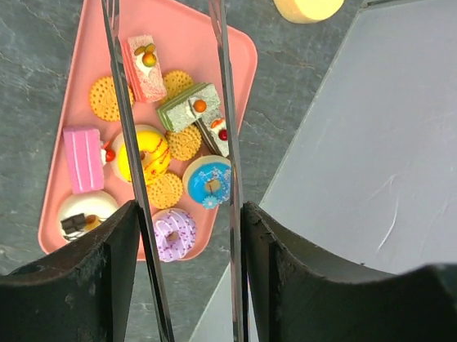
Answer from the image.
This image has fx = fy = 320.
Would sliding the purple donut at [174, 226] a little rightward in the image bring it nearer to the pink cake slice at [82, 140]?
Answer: no
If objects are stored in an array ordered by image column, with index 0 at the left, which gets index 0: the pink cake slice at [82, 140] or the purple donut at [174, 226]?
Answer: the pink cake slice
